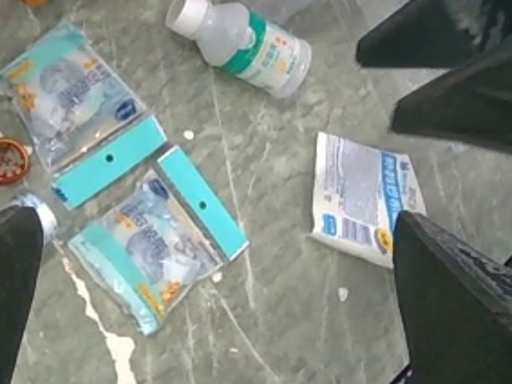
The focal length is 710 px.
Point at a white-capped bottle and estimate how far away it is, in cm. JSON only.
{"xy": [237, 42], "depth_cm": 47.1}
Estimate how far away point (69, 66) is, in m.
0.420
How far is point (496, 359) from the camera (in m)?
0.087
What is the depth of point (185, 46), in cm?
49.6
